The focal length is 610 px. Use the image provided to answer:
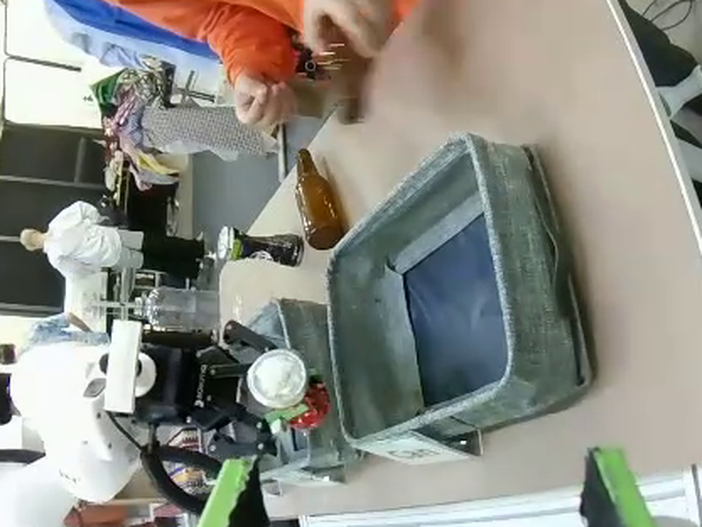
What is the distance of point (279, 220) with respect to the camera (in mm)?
1123

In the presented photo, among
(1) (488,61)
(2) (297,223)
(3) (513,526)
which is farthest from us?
(2) (297,223)

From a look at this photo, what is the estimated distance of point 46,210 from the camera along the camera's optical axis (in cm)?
624.1

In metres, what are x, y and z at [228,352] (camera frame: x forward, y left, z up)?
(0.593, 0.123, -0.087)

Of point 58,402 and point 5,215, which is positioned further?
point 5,215

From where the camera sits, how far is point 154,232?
5471 millimetres

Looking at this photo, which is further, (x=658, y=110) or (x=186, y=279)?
(x=186, y=279)

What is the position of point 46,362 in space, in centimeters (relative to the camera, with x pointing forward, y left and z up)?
(56.5, 31.6, -9.7)

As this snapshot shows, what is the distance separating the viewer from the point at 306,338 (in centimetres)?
76.2

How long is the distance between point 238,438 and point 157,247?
499.8 centimetres

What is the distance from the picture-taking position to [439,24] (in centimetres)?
68.5

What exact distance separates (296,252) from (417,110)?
0.377 metres

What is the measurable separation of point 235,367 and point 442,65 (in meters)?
0.408

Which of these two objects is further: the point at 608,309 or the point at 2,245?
the point at 2,245

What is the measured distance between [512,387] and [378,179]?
1.421ft

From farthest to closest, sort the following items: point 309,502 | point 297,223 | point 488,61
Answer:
point 297,223
point 309,502
point 488,61

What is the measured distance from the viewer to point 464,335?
584 mm

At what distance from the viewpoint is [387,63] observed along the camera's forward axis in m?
0.798

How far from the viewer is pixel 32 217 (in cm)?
616.1

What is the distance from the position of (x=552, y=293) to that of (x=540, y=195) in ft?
0.296

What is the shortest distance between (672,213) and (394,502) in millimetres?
476

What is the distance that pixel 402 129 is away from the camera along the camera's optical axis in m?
0.746

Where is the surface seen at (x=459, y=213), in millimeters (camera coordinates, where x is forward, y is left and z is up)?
(602, -109, 51)
